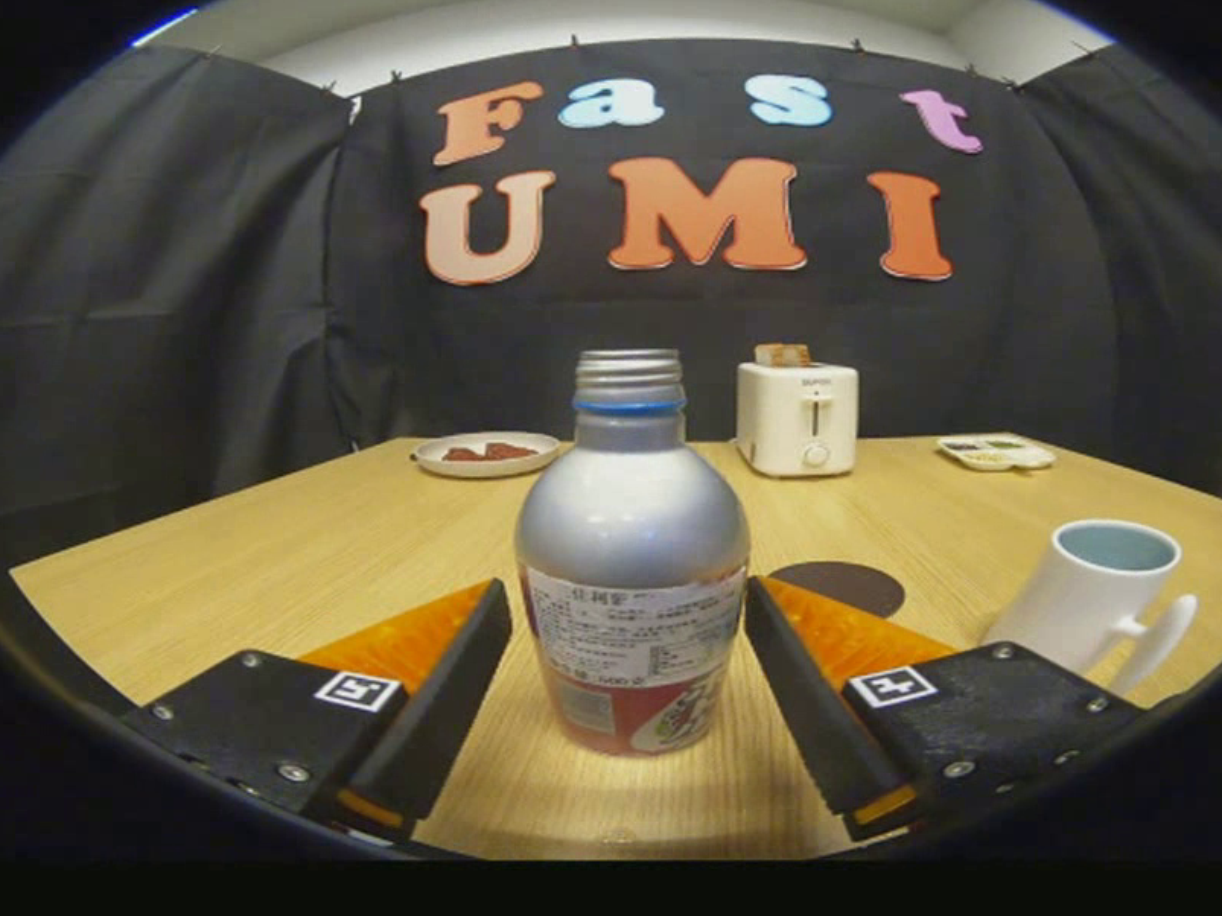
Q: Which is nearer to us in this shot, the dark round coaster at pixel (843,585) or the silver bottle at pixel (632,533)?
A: the silver bottle
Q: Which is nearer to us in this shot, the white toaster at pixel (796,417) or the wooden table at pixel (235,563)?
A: the wooden table
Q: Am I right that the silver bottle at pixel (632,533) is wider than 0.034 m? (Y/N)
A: Y
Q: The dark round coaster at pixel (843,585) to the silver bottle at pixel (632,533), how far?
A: approximately 24.3 cm
